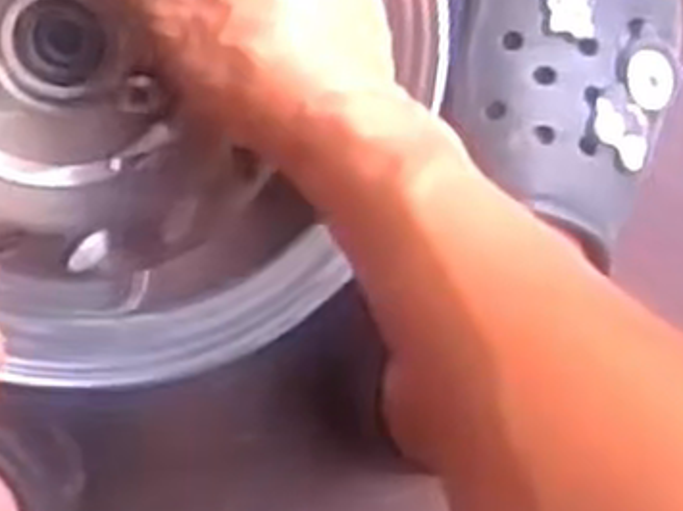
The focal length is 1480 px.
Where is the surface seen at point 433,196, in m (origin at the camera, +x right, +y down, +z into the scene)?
(0.025, -0.016, 0.394)

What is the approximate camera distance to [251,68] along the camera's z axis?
0.444m

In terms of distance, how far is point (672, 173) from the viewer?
0.621 meters

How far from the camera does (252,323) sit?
0.570 meters

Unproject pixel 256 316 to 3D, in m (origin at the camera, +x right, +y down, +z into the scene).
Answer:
(-0.031, 0.022, 0.572)

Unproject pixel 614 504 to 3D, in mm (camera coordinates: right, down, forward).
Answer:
(57, 52, 311)

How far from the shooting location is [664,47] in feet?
1.815

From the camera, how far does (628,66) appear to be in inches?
21.59

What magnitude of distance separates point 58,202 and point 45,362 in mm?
81

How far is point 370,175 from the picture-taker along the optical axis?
40.8 centimetres

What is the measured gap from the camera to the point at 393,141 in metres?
0.414

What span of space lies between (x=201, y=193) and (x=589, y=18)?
155 millimetres

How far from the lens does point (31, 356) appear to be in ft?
1.911

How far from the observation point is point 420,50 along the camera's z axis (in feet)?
1.786
